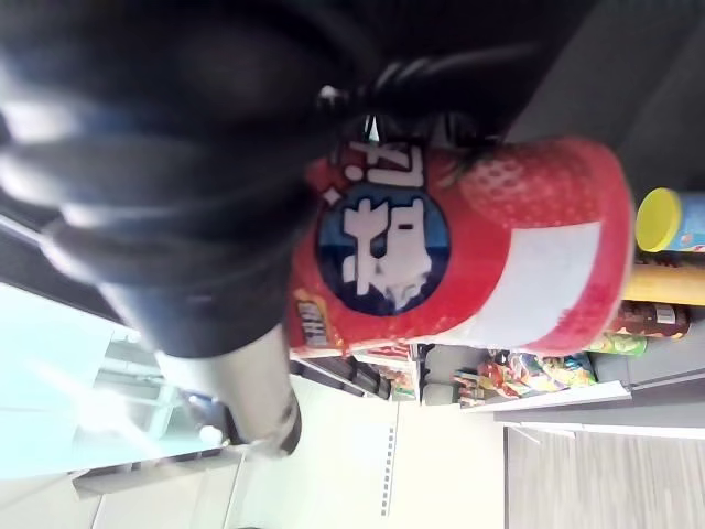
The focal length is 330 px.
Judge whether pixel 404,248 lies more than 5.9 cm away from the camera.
Yes
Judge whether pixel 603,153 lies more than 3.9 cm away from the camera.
Yes
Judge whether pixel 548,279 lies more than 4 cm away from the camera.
Yes
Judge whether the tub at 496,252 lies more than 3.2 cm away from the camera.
Yes
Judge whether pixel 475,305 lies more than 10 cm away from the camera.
No
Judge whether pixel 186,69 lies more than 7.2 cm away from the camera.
No
